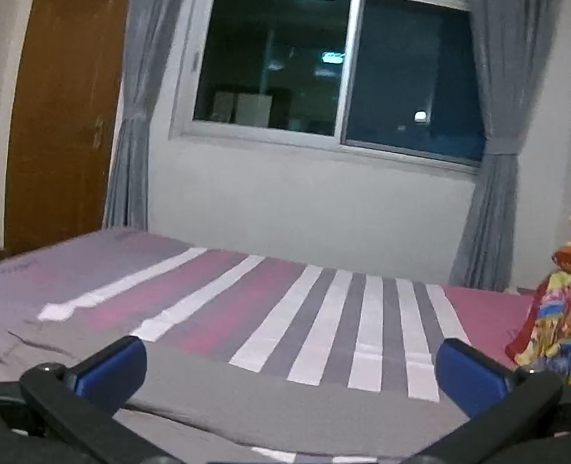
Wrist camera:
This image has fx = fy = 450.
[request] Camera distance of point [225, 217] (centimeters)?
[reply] 227.3 cm
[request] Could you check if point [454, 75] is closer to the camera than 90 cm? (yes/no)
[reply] no
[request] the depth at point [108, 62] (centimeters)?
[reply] 224.7 cm
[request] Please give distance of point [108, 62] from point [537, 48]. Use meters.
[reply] 2.338 m
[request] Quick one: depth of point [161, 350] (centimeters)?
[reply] 74.7 cm
